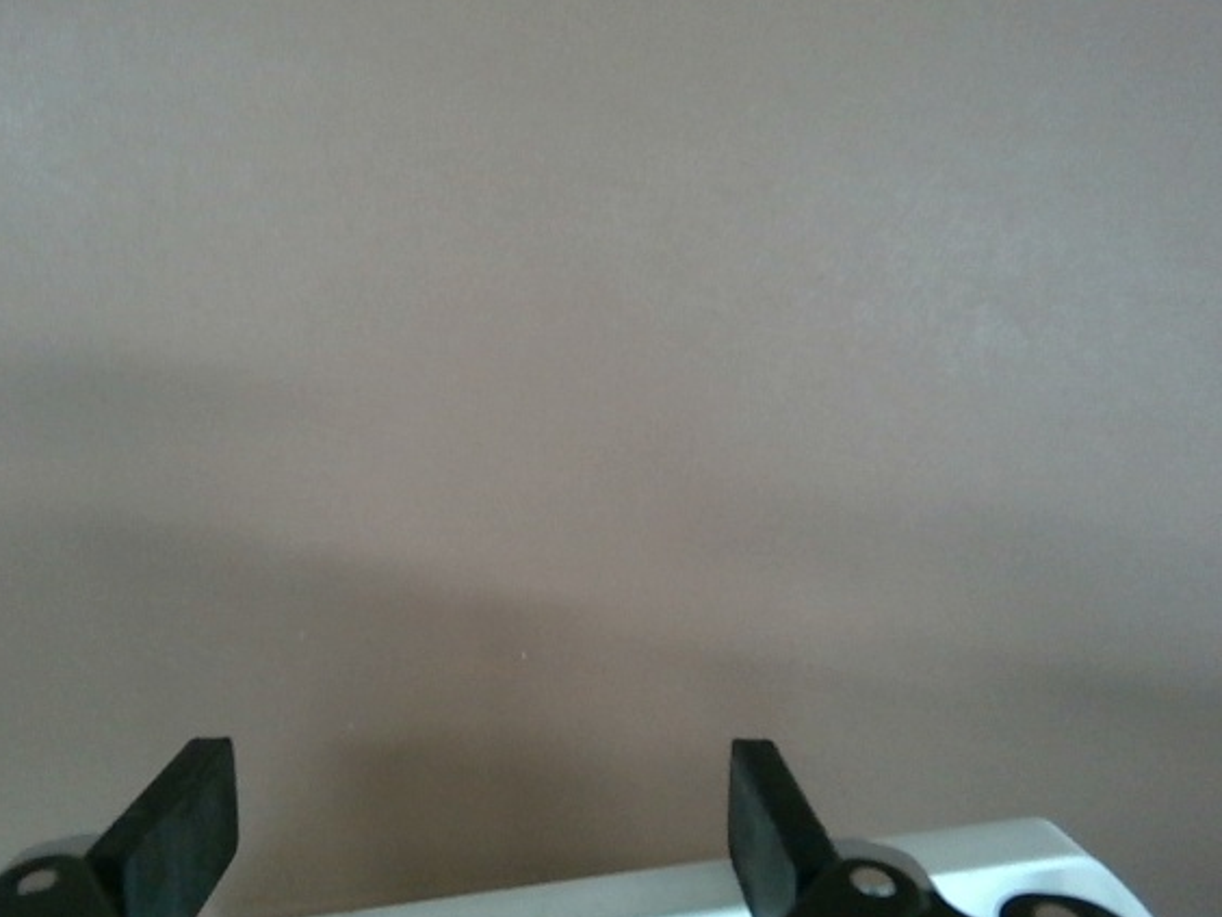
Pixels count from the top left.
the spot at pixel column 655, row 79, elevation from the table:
0.000 meters.
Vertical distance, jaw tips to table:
0.187 meters.
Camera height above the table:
0.338 meters.
